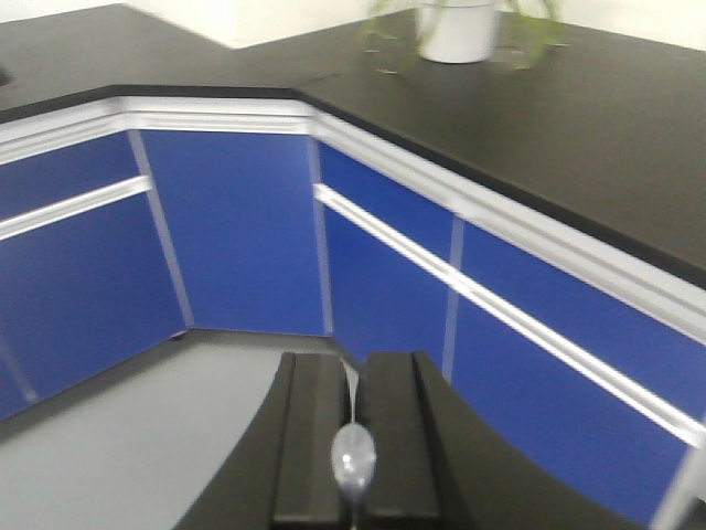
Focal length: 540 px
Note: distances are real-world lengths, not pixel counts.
range the spot at pixel (x=159, y=250) to the spot at pixel (x=378, y=35) = 71.1 cm.
the spot at pixel (x=564, y=371) distance to camera = 75.5 cm.
sensor-to-spot at pixel (x=340, y=409) distance = 9.7 cm.
camera range to the spot at pixel (x=495, y=34) = 109.6 cm.
the spot at pixel (x=316, y=335) distance to camera = 137.9 cm.
camera depth of the spot at pixel (x=378, y=35) = 125.3 cm.
the spot at pixel (x=693, y=78) depth value = 93.6 cm.
the spot at pixel (x=159, y=250) camera distance = 127.9 cm.
